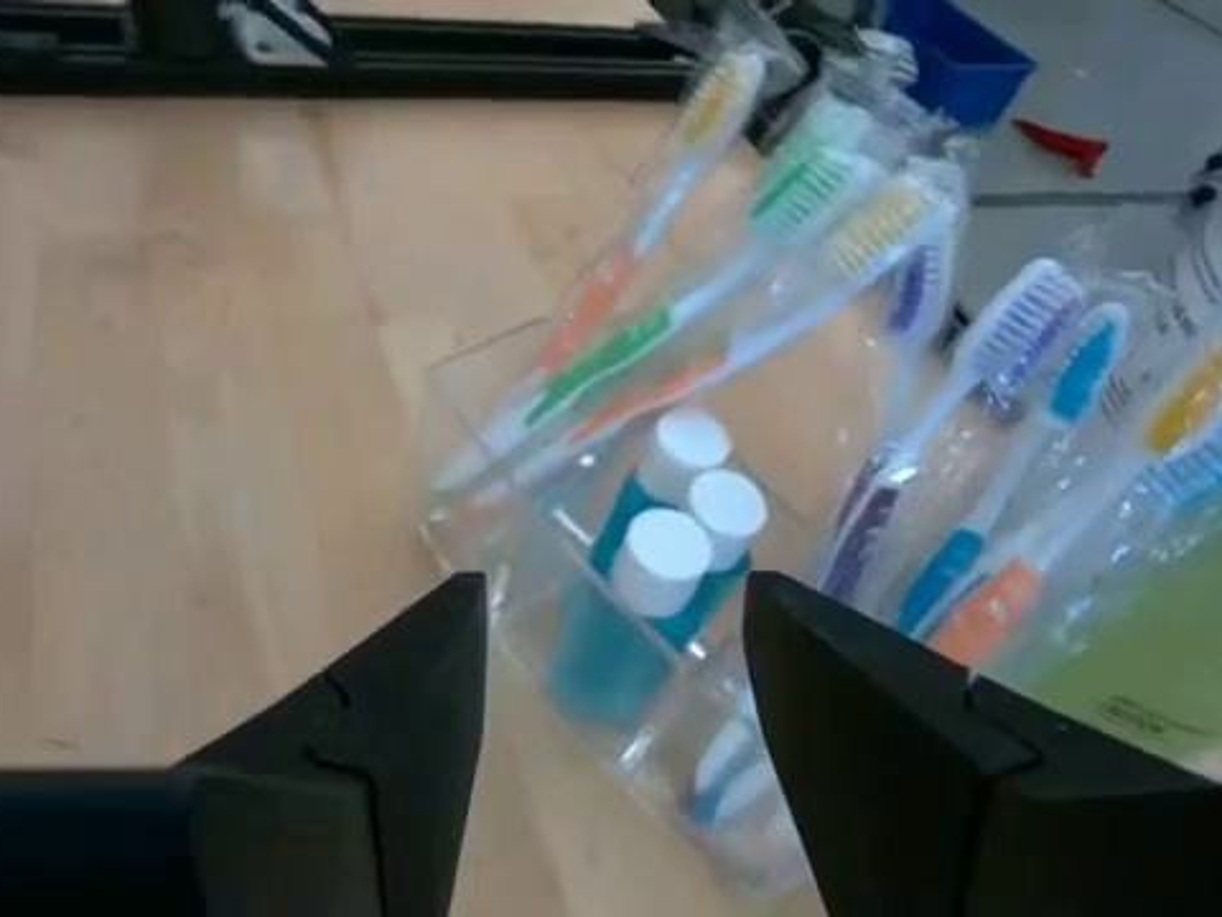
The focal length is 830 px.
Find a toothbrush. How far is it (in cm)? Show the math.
Pixel: (1101, 334)
Edges: (923, 619), (1125, 307)
Span in pixels = √((1125 − 923)² + (619 − 307)²) = 372 px
True span ≈ 9.1 cm
Depth = focal length × true span ÷ span in pixels = 830 × 9.1 ÷ 372 = 20.3 cm
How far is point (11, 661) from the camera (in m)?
0.254
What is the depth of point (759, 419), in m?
0.394
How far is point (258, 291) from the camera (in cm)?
38.3
